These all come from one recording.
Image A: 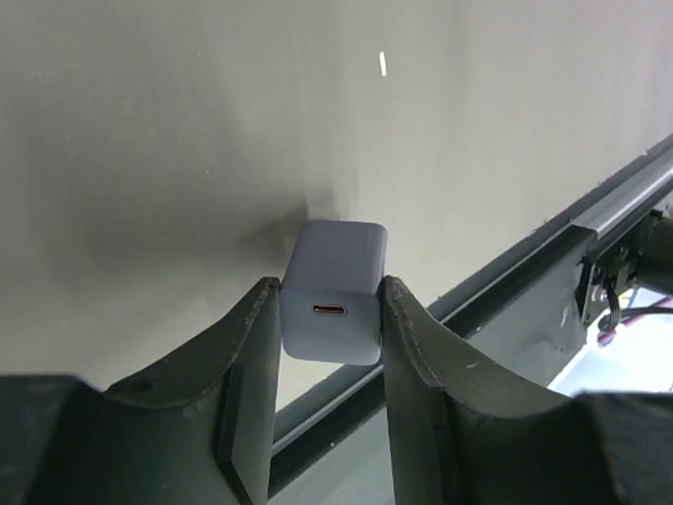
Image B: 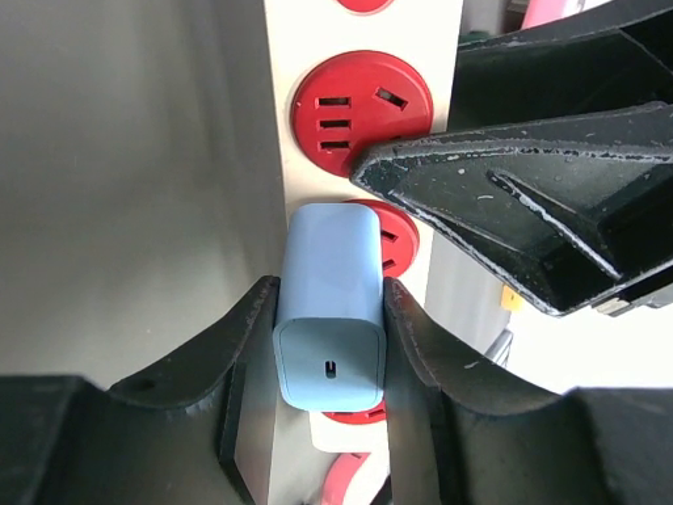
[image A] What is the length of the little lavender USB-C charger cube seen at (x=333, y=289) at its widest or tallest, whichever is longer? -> approximately 42 mm
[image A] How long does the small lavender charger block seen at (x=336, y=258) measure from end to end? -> approximately 42 mm
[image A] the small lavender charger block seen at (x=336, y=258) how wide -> approximately 26 mm
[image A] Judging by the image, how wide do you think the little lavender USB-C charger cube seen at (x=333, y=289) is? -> approximately 26 mm
